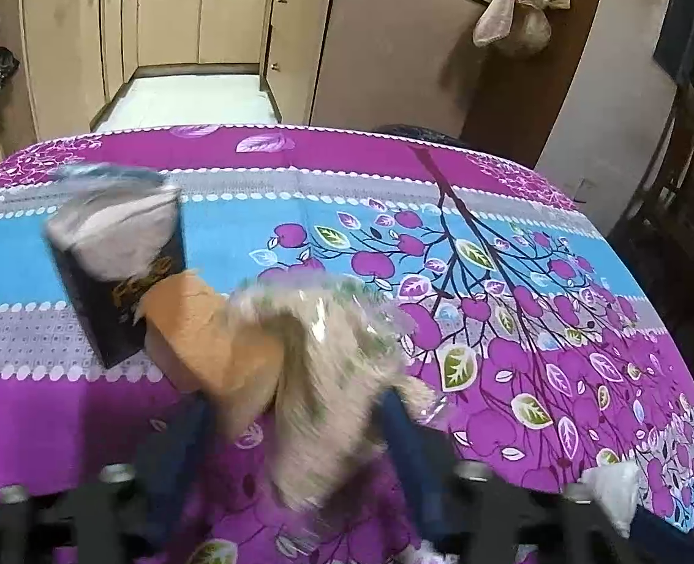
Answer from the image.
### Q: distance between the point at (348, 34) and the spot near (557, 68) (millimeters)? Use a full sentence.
Measured in 3D, the distance from the point at (348, 34) to the spot near (557, 68) is 556 millimetres.

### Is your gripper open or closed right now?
Your gripper is open, with its two fingers apart.

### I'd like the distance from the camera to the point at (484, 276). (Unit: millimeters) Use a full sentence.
In camera coordinates, the point at (484, 276) has a depth of 218 millimetres.

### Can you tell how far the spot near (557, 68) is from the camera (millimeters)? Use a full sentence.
The scene depth at the spot near (557, 68) is 753 millimetres.

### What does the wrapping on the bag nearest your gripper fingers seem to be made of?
It seems to be made of clear, shiny plastic.

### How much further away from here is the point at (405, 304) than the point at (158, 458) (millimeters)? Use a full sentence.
In this image, the point at (405, 304) is behind the point at (158, 458) by roughly 112 millimetres.

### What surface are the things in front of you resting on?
A patterned purple, blue and grey cloth

